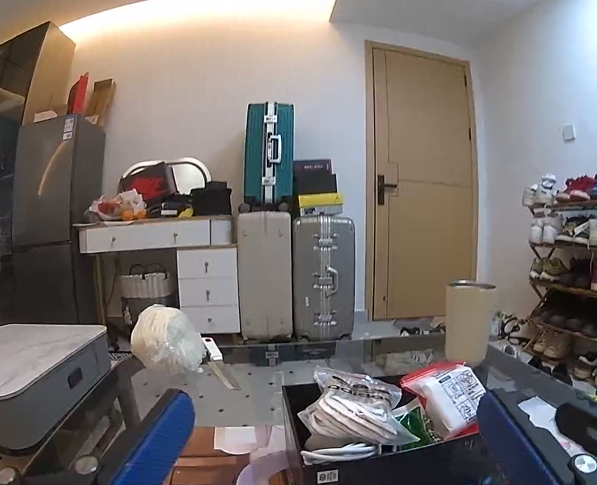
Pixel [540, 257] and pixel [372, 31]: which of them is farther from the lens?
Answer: Pixel [372, 31], I'd say.
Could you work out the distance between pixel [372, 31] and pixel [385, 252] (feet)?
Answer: It's about 5.8 ft.
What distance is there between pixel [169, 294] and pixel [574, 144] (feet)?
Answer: That's roughly 8.2 ft.
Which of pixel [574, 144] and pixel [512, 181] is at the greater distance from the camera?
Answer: Pixel [512, 181] is farther.
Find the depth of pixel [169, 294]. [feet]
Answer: Its depth is about 6.1 ft.
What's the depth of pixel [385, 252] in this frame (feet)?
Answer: Somewhere near 7.8 ft.
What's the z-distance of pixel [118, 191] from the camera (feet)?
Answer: Depth: 6.8 ft.
